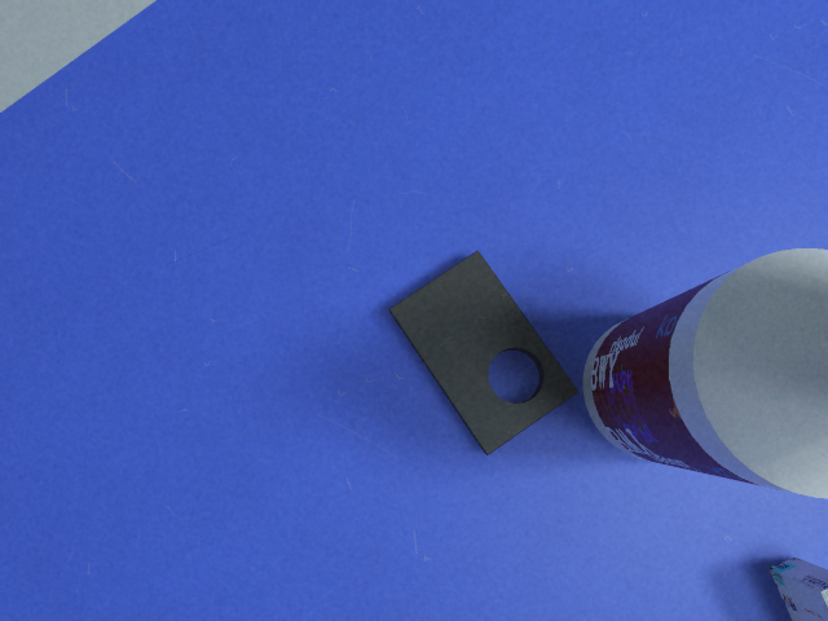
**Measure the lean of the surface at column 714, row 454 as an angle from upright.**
0 deg

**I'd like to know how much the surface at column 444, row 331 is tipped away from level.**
0 deg

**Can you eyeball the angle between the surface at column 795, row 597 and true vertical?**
0 deg

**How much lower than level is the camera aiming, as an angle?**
80 deg

